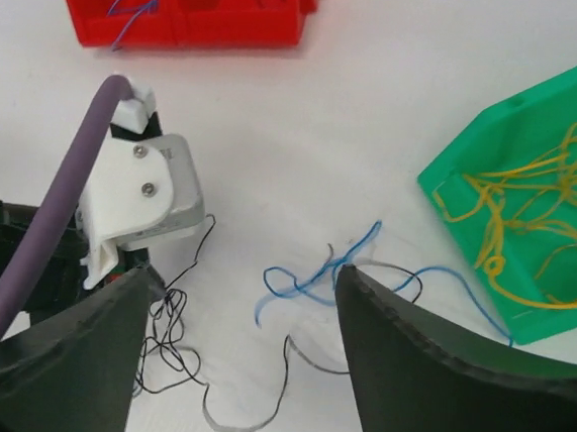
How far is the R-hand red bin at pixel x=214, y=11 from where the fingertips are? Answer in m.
0.309
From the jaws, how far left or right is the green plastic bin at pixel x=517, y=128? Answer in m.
right 0.164
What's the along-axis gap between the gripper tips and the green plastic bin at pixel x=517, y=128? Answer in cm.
12.7
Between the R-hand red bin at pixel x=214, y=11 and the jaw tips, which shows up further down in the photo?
the jaw tips
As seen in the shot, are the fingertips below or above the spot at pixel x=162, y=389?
above
